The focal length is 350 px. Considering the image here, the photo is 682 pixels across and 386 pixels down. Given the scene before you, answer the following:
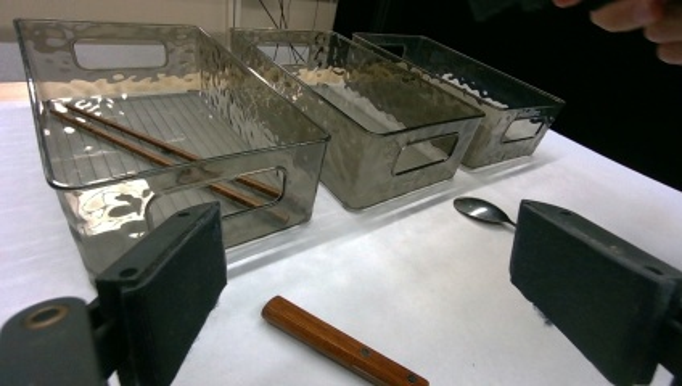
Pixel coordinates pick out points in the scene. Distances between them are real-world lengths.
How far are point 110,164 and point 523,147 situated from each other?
1.466 ft

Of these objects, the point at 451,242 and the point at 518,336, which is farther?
the point at 451,242

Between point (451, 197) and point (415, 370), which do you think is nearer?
point (415, 370)

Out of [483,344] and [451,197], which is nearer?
[483,344]

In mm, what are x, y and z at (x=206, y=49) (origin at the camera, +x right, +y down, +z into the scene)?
(-146, -156, 376)

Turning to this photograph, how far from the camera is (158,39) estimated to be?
1.213 ft

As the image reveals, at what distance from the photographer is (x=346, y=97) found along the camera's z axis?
1.665 ft

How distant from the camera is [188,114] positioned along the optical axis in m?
0.374

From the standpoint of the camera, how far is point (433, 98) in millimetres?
388

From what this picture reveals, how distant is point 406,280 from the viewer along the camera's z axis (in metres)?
0.251

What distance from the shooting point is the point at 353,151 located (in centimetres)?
27.3

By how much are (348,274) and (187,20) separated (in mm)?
1225

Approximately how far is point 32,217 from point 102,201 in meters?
0.110

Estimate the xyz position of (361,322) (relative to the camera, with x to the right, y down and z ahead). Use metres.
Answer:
(0.012, 0.080, 0.216)

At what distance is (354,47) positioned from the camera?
489mm

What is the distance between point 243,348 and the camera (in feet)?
0.617

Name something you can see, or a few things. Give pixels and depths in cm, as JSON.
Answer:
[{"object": "wooden handle", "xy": [341, 343], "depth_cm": 18.9}]

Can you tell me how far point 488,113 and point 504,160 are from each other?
94 mm
